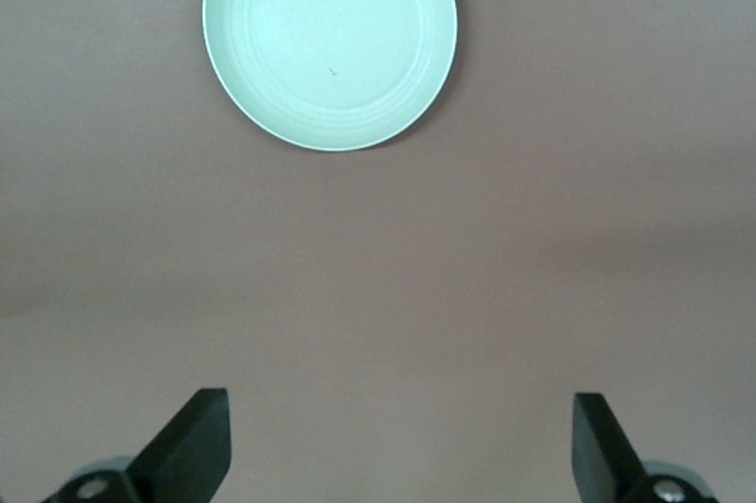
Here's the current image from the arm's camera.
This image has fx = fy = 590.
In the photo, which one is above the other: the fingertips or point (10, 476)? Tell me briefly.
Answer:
The fingertips appear above point (10, 476) in the photo.
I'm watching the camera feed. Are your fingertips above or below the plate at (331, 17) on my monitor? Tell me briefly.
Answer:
The fingertips appear below the plate at (331, 17) in the picture.
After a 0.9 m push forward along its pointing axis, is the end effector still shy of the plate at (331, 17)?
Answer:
no
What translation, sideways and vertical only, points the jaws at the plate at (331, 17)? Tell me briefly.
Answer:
Needs 0.090 m to the left and 0.176 m up to point at the plate at (331, 17).
